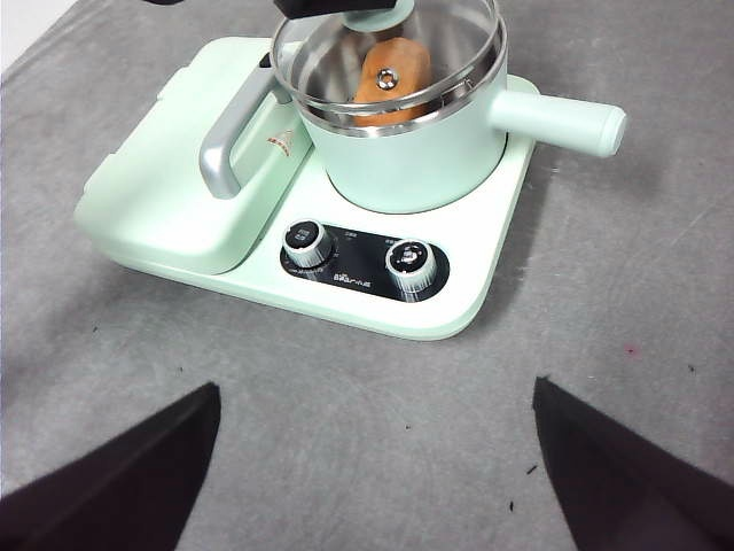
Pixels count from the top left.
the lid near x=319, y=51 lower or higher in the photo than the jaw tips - Higher
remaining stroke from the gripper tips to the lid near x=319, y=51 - 0.32 meters
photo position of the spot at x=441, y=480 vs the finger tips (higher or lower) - Lower
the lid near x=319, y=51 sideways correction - Left by 0.04 meters
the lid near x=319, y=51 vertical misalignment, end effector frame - Up by 0.09 meters
